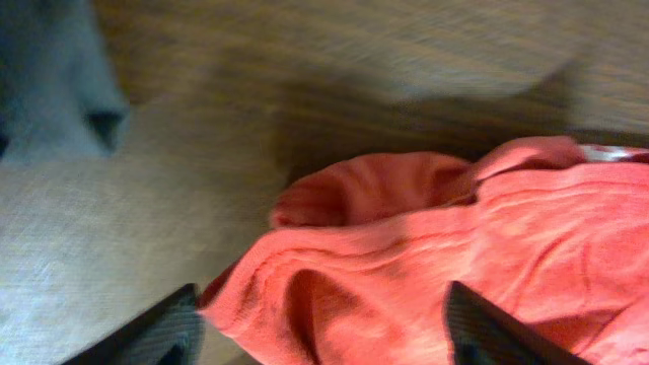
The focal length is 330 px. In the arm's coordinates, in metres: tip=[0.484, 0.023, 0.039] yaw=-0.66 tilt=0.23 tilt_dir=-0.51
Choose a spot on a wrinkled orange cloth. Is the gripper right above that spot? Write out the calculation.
Wrinkled orange cloth: pixel (521, 223)
Where the gripper would land: (316, 282)
Gap right in the image ≈ 0.088 m
Gap up in the image ≈ 0.000 m
Image right, in the arm's axes = (cos(yaw), sin(yaw)) = (cos(-0.66), sin(-0.66)) = (0.790, -0.613)
Image up, in the arm's axes = (-sin(yaw), cos(yaw)) = (0.613, 0.790)
Move = gap right × image right + gap up × image up = 0.088 × (0.790, -0.613) + 0.000 × (0.613, 0.790) = (0.070, -0.054) m
Target = tip + move = (0.484, 0.023) + (0.070, -0.054) = (0.554, -0.031) m
Distance to move = √(0.070² + (-0.054)²) = 0.088 m
Lined up (within 0.02 m)? 0.088 ≥ 0.02, so no
